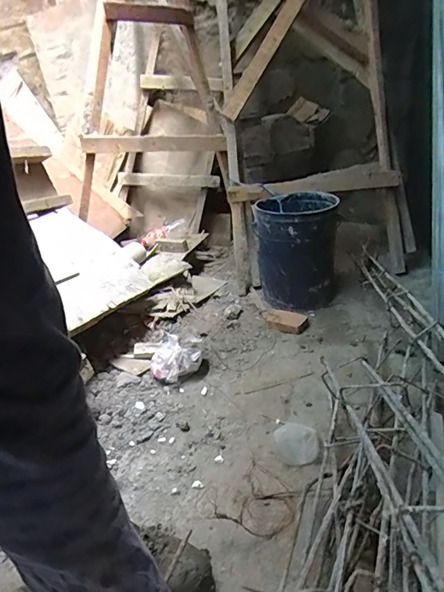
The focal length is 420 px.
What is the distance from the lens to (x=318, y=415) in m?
1.032

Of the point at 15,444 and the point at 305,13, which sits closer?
the point at 15,444

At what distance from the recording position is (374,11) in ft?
6.891

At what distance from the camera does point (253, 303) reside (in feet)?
5.671

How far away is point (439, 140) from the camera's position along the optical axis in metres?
1.441

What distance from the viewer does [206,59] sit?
251.7cm

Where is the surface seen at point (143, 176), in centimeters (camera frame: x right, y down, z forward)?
(-43.8, -65.8, 245.6)

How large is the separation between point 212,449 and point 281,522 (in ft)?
0.861

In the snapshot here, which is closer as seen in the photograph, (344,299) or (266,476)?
(266,476)

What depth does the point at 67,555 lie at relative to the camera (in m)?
0.271

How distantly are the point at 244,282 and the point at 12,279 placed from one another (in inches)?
67.87

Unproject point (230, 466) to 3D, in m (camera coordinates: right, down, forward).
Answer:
(0.019, 0.380, 0.911)

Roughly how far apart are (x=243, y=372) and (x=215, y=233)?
4.936 ft

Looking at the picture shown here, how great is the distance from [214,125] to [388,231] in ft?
3.192

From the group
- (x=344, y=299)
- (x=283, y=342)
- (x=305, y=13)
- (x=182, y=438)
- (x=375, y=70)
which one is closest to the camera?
(x=182, y=438)

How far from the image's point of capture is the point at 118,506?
0.307m

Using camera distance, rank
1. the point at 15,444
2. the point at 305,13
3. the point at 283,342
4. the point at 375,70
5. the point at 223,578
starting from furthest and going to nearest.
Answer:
the point at 305,13 → the point at 375,70 → the point at 283,342 → the point at 223,578 → the point at 15,444

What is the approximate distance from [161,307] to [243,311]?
332mm

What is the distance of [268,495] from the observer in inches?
32.42

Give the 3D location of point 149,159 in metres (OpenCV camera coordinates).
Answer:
(-0.419, -0.780, 2.556)

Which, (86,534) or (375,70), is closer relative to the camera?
(86,534)

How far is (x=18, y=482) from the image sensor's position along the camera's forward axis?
0.258 meters

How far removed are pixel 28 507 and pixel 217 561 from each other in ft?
1.832
